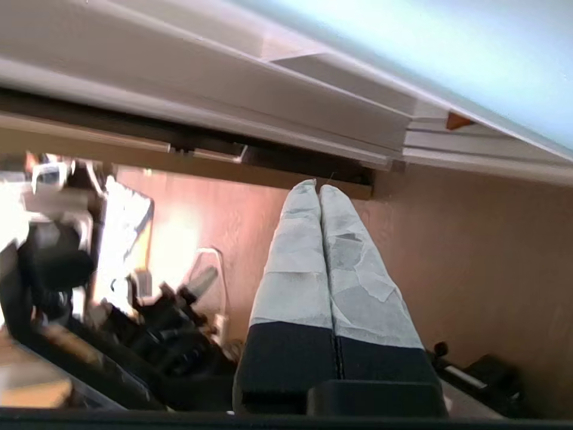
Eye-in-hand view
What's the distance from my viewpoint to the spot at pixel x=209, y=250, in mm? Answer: roughly 1872 mm
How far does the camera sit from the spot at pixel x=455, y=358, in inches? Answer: roughly 34.6 in
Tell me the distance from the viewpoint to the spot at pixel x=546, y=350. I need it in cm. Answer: roughly 73.9 cm
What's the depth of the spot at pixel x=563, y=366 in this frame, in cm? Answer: roughly 71.5 cm
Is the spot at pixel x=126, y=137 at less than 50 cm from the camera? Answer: no
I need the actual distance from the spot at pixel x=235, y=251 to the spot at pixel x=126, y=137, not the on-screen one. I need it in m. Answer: roughly 1.015 m
